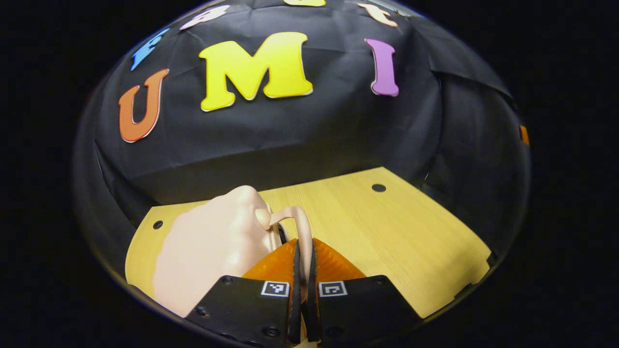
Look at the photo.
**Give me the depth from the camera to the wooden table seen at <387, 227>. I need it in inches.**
12.4

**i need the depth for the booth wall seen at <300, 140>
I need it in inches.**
17.2

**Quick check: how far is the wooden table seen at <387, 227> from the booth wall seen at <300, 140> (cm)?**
35.6

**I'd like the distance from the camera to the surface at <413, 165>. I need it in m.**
0.628

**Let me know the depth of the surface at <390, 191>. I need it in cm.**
45.3

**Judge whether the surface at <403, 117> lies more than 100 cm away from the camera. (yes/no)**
No.

